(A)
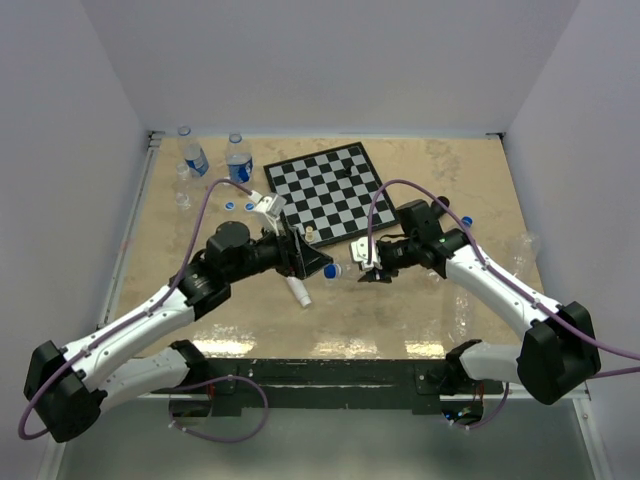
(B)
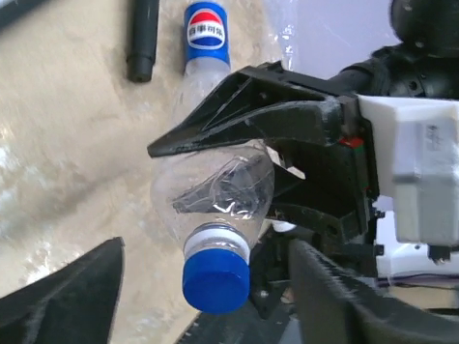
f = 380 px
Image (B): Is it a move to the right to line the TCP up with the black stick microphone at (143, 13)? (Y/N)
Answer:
N.
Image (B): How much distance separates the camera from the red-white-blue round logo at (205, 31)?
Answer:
About 0.440 metres.
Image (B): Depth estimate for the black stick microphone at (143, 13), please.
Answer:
About 0.401 metres.
